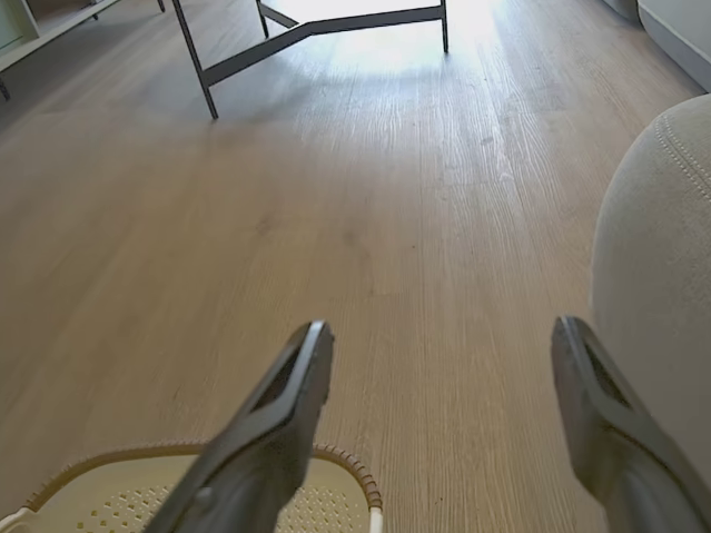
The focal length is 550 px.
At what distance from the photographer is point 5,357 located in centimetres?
88.4

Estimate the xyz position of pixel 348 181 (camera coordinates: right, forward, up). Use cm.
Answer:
(-1.0, 109.4, 16.8)

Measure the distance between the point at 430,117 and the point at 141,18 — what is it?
5.771 feet

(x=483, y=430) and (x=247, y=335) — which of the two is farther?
(x=247, y=335)

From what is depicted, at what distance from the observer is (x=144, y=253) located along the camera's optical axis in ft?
3.38

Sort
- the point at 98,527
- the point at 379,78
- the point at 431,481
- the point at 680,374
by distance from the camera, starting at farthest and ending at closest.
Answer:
the point at 379,78 → the point at 431,481 → the point at 98,527 → the point at 680,374

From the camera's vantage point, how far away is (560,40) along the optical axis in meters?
1.49

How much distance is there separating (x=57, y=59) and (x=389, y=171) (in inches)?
64.53

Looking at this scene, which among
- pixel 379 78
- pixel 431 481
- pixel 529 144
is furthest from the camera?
pixel 379 78

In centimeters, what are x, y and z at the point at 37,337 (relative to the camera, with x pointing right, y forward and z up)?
(-47.6, 90.5, -10.6)

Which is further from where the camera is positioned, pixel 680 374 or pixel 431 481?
pixel 431 481

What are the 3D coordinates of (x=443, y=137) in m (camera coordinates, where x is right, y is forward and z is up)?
(0.192, 1.167, 0.280)

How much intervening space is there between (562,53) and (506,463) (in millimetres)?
1214

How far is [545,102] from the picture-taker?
1.20m

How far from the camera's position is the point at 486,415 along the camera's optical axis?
2.059ft

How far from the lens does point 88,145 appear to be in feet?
4.79

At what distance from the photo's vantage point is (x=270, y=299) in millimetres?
863

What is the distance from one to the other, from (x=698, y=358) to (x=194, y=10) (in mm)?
2541

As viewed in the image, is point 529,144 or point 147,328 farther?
point 529,144

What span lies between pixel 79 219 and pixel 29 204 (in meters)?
0.17

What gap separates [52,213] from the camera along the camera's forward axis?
1207mm

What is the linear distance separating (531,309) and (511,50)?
1.03 meters

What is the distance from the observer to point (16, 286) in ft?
3.36
